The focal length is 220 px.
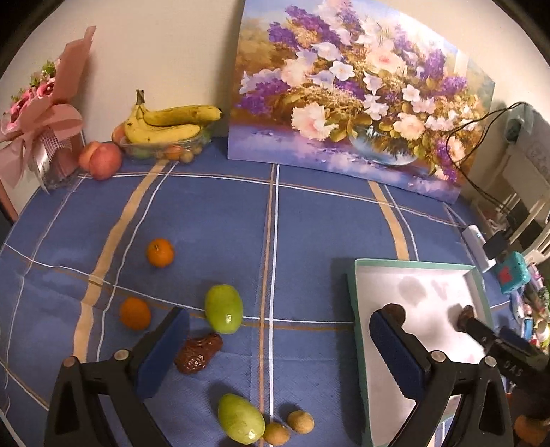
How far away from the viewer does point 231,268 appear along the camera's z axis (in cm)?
25.3

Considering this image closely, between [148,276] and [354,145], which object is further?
[354,145]

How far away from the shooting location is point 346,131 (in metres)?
0.371

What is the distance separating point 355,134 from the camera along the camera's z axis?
37.3 cm

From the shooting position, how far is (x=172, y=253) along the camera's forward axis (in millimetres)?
238

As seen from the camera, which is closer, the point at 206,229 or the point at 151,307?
the point at 151,307

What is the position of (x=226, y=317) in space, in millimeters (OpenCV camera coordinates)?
(-46, 87, 186)

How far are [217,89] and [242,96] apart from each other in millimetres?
99

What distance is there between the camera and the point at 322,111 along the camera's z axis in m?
0.350

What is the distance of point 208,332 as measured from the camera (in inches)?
7.79

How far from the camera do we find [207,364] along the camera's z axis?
0.576ft

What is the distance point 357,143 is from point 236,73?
261 mm

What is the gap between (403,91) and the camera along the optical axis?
12.12 inches

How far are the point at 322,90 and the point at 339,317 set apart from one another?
361mm

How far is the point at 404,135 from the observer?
362 millimetres

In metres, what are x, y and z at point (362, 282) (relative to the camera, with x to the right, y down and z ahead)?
(0.114, 0.075, 0.259)

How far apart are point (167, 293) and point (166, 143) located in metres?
0.276

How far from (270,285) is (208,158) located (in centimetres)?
28.9

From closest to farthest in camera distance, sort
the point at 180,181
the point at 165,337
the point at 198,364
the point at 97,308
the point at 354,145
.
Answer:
the point at 165,337, the point at 198,364, the point at 97,308, the point at 180,181, the point at 354,145

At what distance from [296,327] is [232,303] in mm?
77

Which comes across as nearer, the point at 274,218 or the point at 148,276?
the point at 148,276

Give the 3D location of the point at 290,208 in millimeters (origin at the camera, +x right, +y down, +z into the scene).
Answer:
(23, -24, 332)

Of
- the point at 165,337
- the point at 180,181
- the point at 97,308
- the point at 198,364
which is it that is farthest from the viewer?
the point at 180,181
